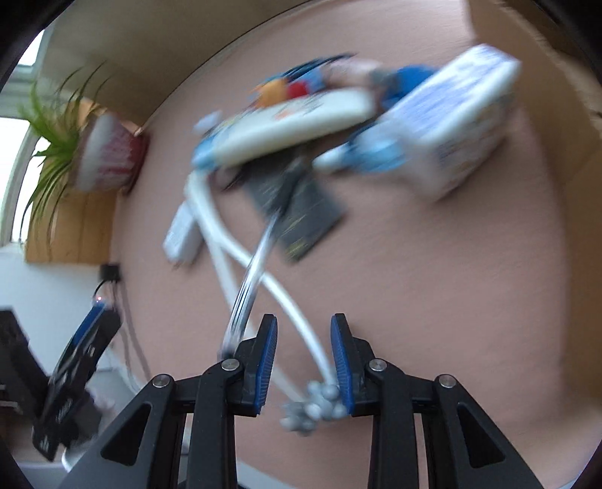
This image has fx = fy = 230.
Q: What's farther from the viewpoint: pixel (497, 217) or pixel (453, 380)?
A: pixel (497, 217)
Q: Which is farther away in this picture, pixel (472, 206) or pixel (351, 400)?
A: pixel (472, 206)
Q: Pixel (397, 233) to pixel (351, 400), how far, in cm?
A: 8.4
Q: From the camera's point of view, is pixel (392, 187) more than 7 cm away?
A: yes
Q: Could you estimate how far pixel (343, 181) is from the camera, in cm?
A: 13.1
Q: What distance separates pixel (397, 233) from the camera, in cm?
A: 11.3
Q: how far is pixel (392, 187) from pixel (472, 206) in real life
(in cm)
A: 4.5
